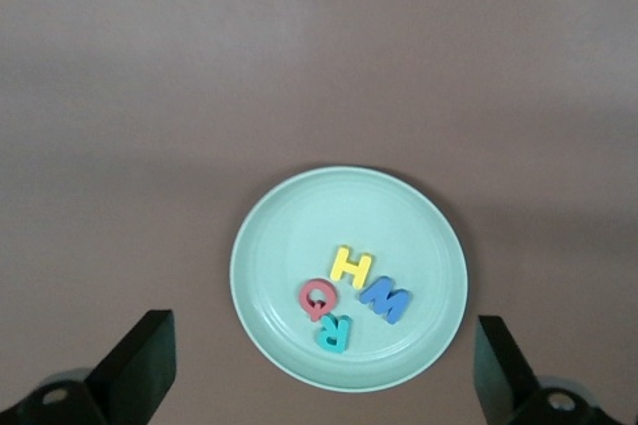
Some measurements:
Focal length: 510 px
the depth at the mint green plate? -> approx. 0.443 metres
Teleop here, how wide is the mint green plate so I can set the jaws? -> approx. 0.199 metres
